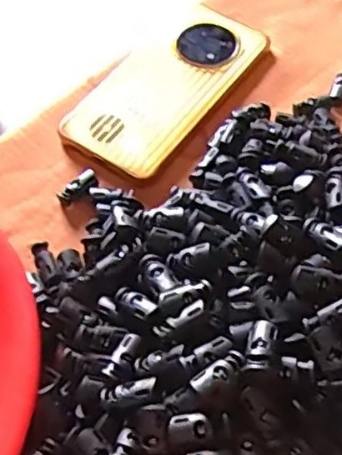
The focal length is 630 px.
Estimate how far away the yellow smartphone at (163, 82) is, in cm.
44.6
